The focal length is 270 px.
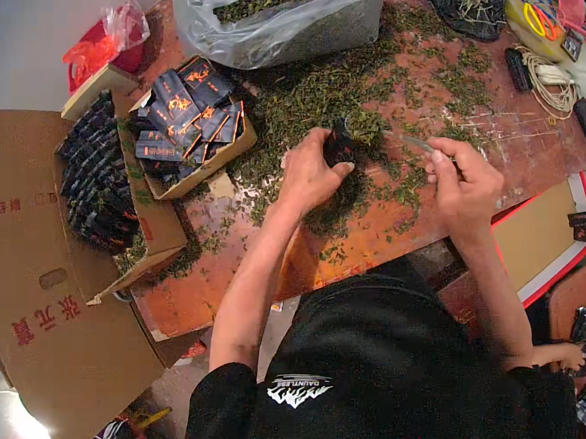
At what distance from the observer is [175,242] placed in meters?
0.532

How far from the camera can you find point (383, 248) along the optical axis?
0.480 meters

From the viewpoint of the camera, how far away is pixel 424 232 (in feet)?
1.518

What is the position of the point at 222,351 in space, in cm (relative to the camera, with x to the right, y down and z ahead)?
(-10.1, 17.7, 33.1)

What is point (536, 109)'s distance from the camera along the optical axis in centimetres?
38.9

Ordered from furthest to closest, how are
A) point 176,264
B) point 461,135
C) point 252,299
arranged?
point 176,264
point 461,135
point 252,299

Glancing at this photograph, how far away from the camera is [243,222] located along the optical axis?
0.521 metres

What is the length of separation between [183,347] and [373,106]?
694mm

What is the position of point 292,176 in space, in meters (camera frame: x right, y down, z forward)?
(-0.001, -0.059, 0.372)

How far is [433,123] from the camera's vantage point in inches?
17.61

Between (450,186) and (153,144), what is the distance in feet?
1.562

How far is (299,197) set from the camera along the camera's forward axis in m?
0.356

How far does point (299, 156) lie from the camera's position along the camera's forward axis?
372 millimetres

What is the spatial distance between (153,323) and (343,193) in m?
0.545

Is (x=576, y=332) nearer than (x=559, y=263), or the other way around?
(x=576, y=332)

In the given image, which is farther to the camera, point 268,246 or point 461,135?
point 461,135

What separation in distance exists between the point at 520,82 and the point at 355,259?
0.563 meters

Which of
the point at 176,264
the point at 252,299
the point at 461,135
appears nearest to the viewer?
the point at 252,299

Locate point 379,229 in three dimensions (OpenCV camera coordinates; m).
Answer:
(0.158, 0.017, 0.478)

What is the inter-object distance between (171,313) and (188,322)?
0.153 ft

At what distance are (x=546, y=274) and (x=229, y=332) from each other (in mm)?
942

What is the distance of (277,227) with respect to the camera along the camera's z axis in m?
0.355
